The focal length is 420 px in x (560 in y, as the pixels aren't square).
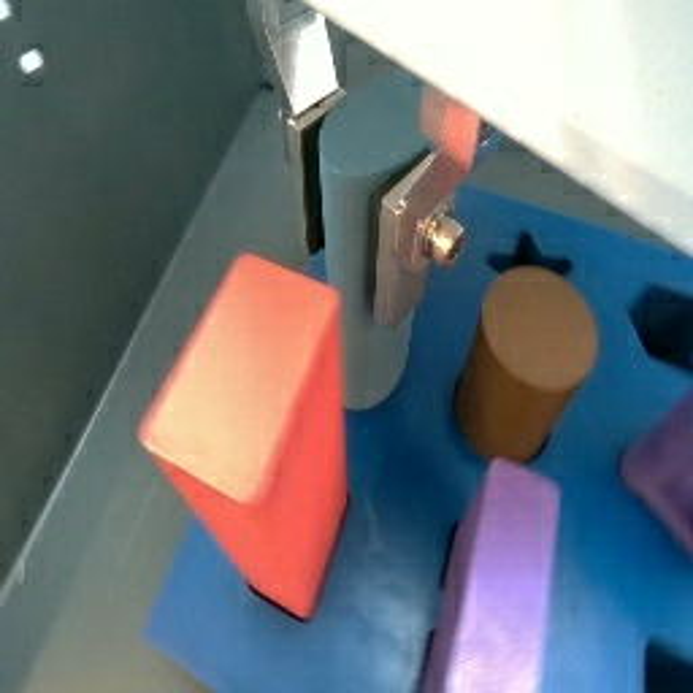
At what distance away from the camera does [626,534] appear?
16.6 centimetres

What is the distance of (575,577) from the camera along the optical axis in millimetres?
160

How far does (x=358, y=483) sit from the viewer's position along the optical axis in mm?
179

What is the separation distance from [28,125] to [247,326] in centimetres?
20.0

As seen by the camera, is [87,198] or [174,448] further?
[87,198]

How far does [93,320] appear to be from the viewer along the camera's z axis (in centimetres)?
25.2

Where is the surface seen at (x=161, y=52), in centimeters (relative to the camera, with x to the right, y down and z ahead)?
(-12.0, -14.9, 28.4)

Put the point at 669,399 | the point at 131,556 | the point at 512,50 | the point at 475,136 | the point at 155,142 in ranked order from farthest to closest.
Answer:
the point at 155,142
the point at 131,556
the point at 669,399
the point at 475,136
the point at 512,50

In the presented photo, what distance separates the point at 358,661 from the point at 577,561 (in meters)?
0.089

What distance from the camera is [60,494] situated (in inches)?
9.16

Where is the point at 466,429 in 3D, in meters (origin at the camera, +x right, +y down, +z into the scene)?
(0.056, 0.027, 0.183)

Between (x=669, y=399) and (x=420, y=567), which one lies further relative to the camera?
(x=669, y=399)

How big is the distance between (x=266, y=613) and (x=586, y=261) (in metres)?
0.206

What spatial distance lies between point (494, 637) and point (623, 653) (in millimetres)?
78

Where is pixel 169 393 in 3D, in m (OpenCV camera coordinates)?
(-0.034, 0.007, 0.084)

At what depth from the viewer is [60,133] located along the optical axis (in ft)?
0.744

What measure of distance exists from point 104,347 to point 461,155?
0.794ft

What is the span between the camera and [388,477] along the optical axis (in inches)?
7.09

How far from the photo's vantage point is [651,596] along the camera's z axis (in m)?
0.156

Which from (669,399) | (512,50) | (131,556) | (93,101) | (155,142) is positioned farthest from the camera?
(155,142)

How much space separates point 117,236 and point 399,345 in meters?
0.194

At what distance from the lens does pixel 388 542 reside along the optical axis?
168 millimetres

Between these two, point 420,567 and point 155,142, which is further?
point 155,142
